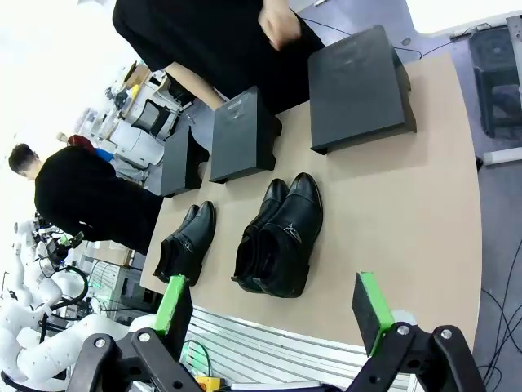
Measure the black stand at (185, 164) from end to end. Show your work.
Actual size ≈ 24.9 cm
Endpoints: (183, 192), (189, 126)
Apparent size = √((189 - 183)² + (192 - 126)²) = 66 px
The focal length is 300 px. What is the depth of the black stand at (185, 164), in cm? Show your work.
Distance from the camera = focal length × actual size / apparent size = 300 × 24.9 / 66 = 113.2 cm
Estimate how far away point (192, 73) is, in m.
0.878
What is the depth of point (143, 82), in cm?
425.1
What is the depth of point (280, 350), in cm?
70.2
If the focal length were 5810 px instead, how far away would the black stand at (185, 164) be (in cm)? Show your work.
Distance from the camera = focal length × actual size / apparent size = 5810 × 24.9 / 66 = 2192.0 cm
